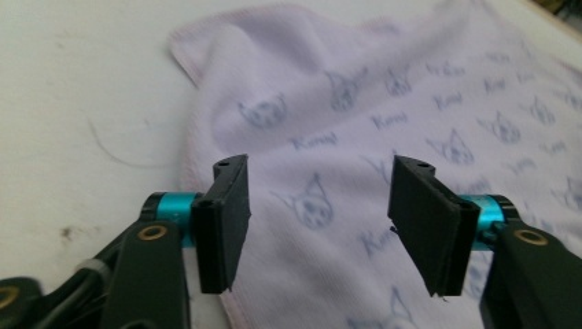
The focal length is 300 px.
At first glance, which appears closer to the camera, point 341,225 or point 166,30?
point 341,225

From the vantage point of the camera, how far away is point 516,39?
299mm

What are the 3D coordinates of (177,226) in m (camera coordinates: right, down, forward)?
(-0.026, 0.015, 0.068)

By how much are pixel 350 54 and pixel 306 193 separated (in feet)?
0.40

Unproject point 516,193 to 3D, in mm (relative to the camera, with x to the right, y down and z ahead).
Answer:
(134, 18, 175)

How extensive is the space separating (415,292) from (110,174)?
0.14 m

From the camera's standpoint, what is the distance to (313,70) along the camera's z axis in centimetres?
18.5

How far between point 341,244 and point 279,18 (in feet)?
0.49

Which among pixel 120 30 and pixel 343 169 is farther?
pixel 120 30

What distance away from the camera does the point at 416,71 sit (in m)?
0.22

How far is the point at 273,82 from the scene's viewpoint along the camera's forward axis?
0.17 meters

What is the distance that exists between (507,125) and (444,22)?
0.11 m

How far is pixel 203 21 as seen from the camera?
19.0 cm

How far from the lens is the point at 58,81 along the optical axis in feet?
0.48

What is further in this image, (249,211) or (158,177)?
(158,177)

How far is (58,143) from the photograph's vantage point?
12.9 cm

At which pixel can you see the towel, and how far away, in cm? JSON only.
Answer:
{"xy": [383, 103], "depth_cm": 19.2}

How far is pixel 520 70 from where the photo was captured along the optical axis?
0.26 metres
